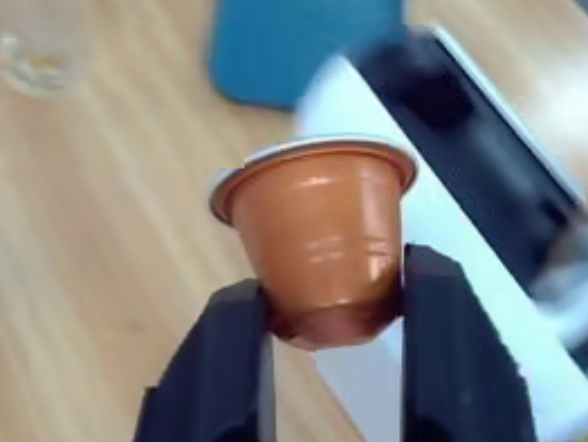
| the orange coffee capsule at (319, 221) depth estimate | 10.5 cm |
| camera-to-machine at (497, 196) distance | 28.4 cm |
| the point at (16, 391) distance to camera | 44.0 cm |
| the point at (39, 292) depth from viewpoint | 47.8 cm |
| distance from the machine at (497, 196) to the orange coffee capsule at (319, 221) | 19.8 cm |
